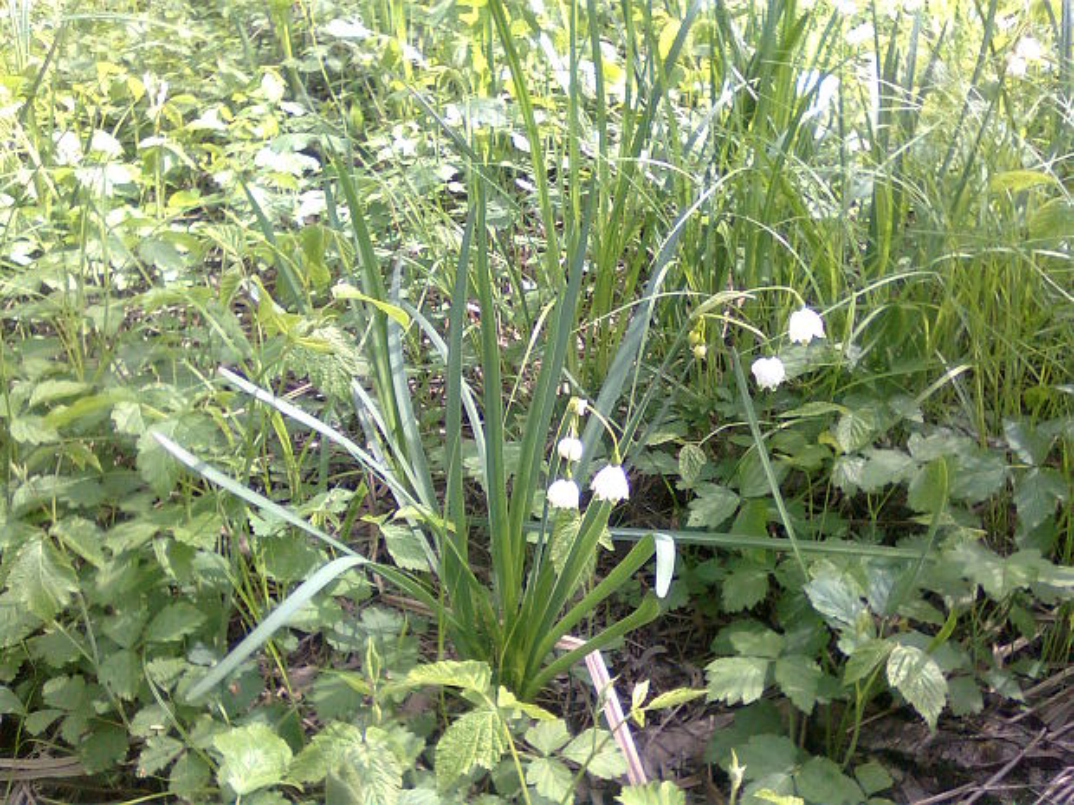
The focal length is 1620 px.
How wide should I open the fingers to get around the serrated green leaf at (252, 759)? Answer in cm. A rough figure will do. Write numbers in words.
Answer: four centimetres
